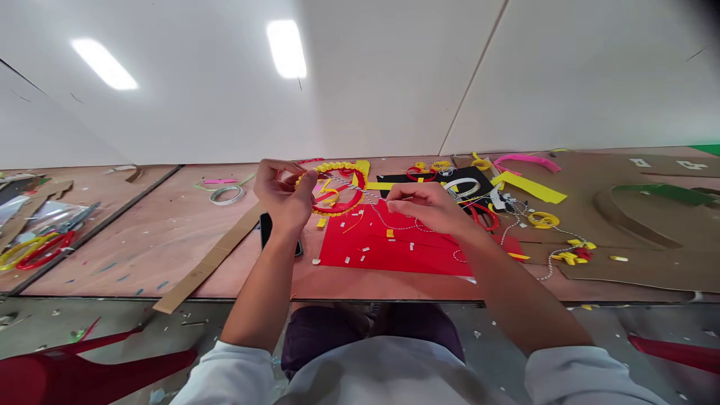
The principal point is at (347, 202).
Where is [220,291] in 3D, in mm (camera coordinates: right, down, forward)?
(-237, 221, 331)

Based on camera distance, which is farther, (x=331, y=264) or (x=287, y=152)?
(x=287, y=152)

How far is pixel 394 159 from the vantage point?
638 millimetres

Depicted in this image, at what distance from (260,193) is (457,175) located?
557 mm

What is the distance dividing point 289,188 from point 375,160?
1.505 ft

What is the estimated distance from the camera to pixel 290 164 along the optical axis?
0.726ft

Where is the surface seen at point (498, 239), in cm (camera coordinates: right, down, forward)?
(32.2, 10.7, 38.2)

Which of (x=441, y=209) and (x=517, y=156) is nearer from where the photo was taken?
(x=441, y=209)

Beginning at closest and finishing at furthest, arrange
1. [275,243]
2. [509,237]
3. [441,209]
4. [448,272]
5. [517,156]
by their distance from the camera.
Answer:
1. [441,209]
2. [275,243]
3. [448,272]
4. [509,237]
5. [517,156]

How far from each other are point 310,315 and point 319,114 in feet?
2.767

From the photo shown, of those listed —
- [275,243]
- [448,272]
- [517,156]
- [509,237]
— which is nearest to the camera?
[275,243]

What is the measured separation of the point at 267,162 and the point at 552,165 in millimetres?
797

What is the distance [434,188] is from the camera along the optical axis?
8.92 inches

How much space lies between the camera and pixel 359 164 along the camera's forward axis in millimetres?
619

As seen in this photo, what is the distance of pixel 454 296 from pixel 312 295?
247mm

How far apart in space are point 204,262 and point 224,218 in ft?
0.493

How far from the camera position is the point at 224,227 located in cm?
44.9

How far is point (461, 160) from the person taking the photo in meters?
0.607

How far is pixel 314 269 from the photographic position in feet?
1.149

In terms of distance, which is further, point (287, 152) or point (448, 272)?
point (287, 152)

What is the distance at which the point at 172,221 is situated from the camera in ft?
1.575

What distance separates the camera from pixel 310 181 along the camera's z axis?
0.772 ft

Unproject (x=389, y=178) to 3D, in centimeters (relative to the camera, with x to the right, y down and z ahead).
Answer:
(12.9, -9.8, 56.4)
